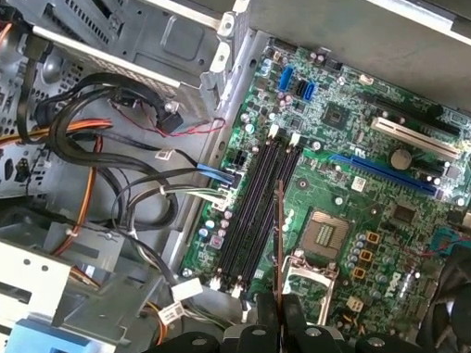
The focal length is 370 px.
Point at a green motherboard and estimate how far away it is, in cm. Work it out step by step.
Location: (386, 163)
Edges: (225, 155), (450, 240)
Apparent size = sqrt((450 - 225)^2 + (240 - 155)^2) = 241 px
Real size: about 23.4 cm
Depth = focal length * real size / apparent size = 370 * 23.4 / 241 = 35.9 cm
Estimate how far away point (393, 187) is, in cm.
35.5
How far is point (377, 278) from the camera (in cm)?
35.8
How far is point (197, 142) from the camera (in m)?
0.348
